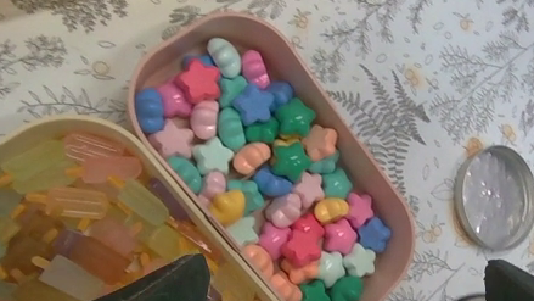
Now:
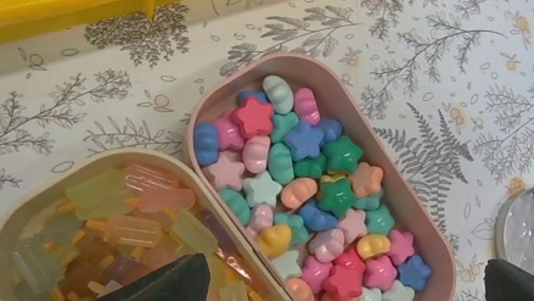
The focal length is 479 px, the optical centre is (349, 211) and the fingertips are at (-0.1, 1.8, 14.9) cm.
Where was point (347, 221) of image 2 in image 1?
[303, 185]
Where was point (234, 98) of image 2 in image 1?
[179, 63]
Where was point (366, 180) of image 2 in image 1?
[320, 143]
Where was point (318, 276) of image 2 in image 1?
[276, 241]
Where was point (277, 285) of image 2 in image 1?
[234, 253]
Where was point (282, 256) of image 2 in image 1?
[237, 223]
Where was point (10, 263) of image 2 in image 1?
out of view
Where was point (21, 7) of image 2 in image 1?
out of view
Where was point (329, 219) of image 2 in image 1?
[283, 184]
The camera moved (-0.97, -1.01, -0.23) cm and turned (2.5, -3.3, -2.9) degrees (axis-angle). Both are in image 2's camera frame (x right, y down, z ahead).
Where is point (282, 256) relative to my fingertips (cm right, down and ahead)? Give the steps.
Match in image 1: (237, 223)
Lens distortion: small
With the camera's turn undone = (237, 223) rotated by (-2.5, 3.3, 2.9) degrees = (265, 239)
Parallax in x = 265 - 282 = -17 px
Pixels from centre = 265 - 349 = -84 px
Depth = (focal length · move right - pixels from centre · move ahead) / parallax = (479 · (-0.97) - (-84) · (-0.23)) / (-17) = (-464.63 - 19.32) / (-17) = -483.95 / (-17) = 28.5 cm
Right of the camera = (x - centre x) · depth / focal length = (282 - 349) · 28.5 / 479 = -4.0 cm
Down from the camera = (y - centre y) · depth / focal length = (256 - 211) · 28.5 / 479 = 2.7 cm
Offset = (right, down, depth) - fingertips = (-4.0, 2.7, 28.5) - (-0.1, 1.8, 14.9) = (-3.9, 0.9, 13.6) cm
Would closing now pinch that exact spot? no
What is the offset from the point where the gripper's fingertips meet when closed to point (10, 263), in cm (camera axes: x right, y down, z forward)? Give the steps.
Match in image 1: out of view, so can't triangulate
Depth by eye ≈ 22.2 cm
Right of the camera ≈ -16.0 cm
Down from the camera ≈ 2.5 cm
Offset = (right, down, depth) - fingertips = (-16.0, 2.5, 22.2) - (-0.1, 1.8, 14.9) = (-15.9, 0.7, 7.3) cm
Would closing now pinch that exact spot? no
